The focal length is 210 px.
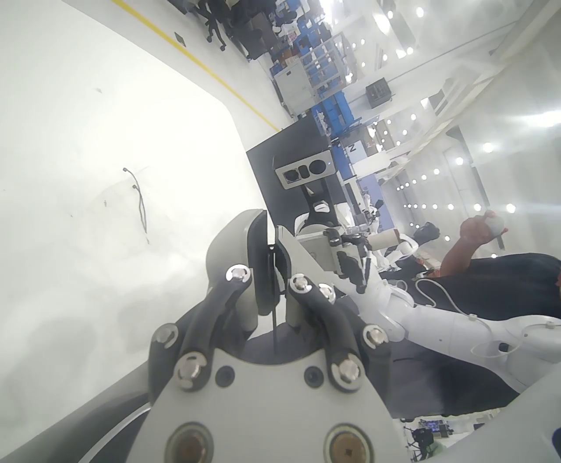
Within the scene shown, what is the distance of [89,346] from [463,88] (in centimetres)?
627.3

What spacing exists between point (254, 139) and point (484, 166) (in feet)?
16.594

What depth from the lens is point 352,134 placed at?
6041 mm

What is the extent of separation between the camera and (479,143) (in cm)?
420.7

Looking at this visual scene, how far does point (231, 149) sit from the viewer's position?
26.21 inches

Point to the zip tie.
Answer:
(275,325)

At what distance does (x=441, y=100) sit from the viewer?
173.57 inches

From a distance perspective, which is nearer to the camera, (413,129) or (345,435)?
(345,435)

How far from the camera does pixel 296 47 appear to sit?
470.1 cm

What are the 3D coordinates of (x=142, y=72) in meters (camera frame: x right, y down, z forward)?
(-0.276, -0.340, 0.423)

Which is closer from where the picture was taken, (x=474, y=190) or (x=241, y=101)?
(x=241, y=101)

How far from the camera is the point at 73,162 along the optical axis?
0.257 m

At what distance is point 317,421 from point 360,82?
6632 millimetres

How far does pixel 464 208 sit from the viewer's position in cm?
517.7

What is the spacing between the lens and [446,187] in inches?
217.09

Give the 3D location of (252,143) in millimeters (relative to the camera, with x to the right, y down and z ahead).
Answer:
(-256, -1190, 2795)

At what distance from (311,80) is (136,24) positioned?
15.204 ft

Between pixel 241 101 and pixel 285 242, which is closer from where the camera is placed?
pixel 285 242
